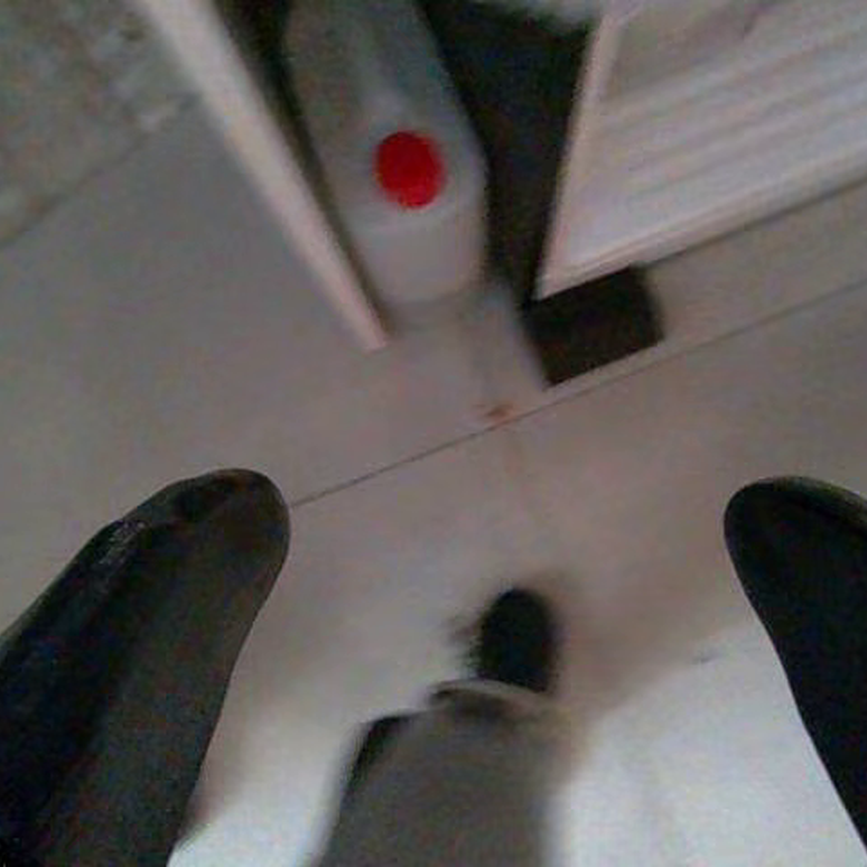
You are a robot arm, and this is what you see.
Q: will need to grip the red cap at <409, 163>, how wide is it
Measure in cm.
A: 4 cm.
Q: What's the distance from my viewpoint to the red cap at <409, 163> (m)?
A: 0.40 m.
